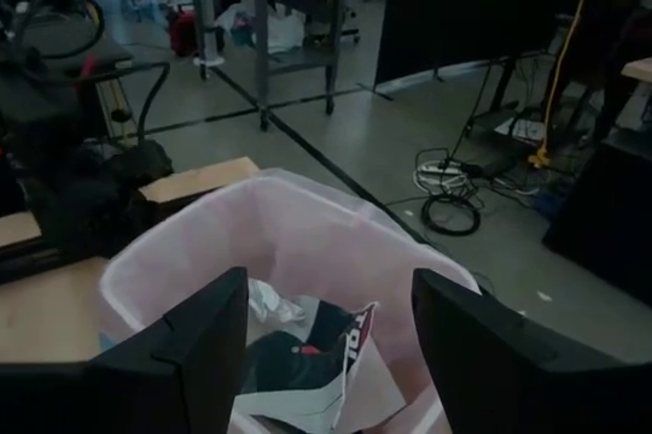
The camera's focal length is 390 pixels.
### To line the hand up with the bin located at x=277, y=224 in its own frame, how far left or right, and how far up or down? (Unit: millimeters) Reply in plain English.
To line the gripper up with the bin located at x=277, y=224 in its own frame, it should move 28 millimeters left and 67 millimeters down.

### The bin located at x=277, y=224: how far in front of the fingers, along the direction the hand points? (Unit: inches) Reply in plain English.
Moving straight along its axis, the tool tip reaches the level of the bin located at x=277, y=224 after 8.5 inches.

